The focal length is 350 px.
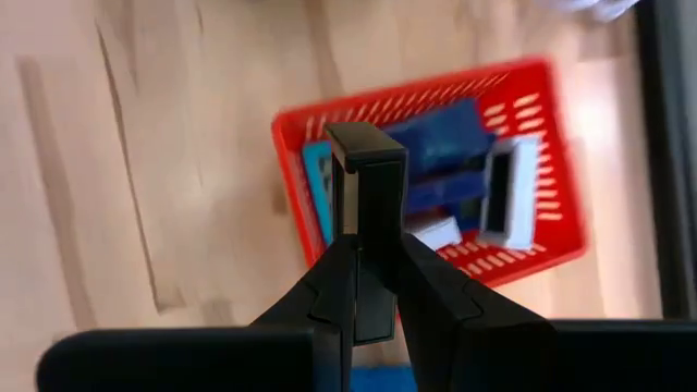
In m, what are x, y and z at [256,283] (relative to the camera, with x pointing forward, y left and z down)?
(0.222, 0.057, 0.057)

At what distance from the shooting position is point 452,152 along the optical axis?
20.3cm

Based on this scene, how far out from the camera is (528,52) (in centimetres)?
25.1

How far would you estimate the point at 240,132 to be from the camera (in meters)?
0.218

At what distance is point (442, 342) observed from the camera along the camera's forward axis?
6.6cm

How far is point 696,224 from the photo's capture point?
26.3cm

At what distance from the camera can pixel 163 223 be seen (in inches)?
8.34

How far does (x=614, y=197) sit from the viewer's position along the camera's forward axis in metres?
0.266

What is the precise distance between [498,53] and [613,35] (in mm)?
96

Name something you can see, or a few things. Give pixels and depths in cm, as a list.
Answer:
- red tray (545, 163): 20.2 cm
- small dark rectangle (368, 207): 9.5 cm

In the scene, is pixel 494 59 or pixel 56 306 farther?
pixel 494 59

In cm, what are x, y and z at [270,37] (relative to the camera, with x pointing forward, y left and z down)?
(22.0, 4.7, -9.6)

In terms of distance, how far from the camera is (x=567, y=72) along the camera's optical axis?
0.841 ft

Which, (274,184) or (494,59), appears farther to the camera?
(494,59)

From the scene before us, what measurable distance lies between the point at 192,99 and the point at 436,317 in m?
0.198

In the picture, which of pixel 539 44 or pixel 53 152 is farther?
pixel 539 44

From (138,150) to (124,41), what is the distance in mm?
64

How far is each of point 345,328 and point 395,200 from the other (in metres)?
0.039
